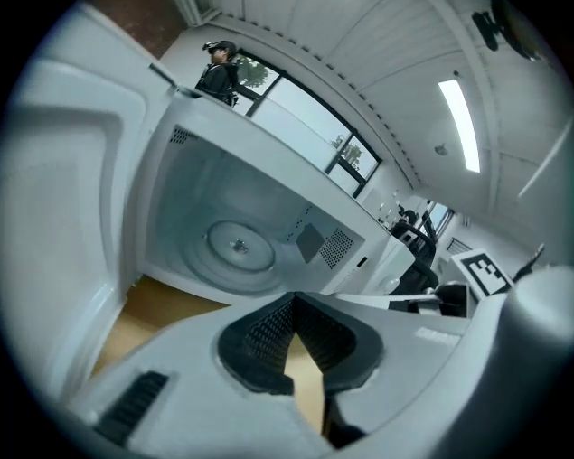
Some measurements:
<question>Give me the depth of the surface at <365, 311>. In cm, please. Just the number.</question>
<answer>6.6</answer>
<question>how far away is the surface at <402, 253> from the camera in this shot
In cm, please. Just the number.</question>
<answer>19.0</answer>
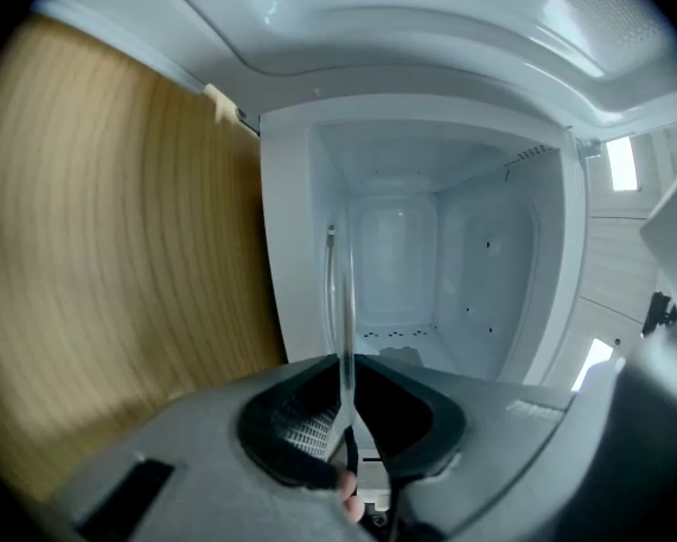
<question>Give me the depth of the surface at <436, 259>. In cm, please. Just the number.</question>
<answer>33.2</answer>
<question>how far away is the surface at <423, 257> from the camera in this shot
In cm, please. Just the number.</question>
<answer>33.7</answer>
